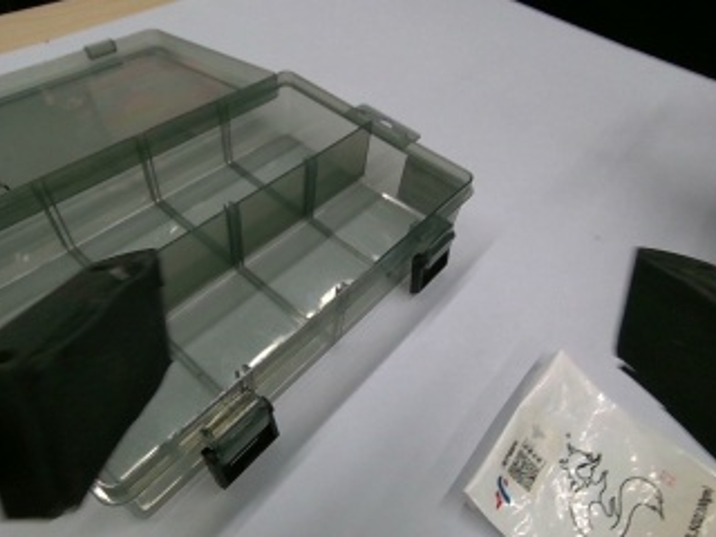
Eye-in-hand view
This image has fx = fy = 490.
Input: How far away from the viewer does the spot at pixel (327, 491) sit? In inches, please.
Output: 6.9
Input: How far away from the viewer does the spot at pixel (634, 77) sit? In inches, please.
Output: 16.6
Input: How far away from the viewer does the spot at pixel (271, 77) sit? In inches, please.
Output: 10.8
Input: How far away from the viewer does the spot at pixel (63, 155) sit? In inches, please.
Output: 10.5
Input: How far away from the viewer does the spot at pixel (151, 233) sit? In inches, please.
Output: 9.5
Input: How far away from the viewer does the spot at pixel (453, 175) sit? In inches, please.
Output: 9.4
